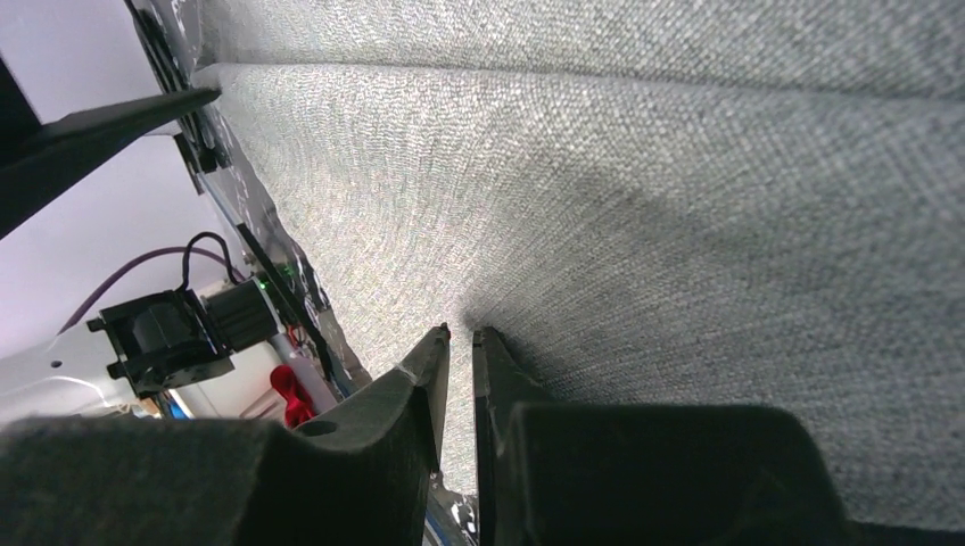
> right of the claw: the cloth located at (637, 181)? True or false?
True.
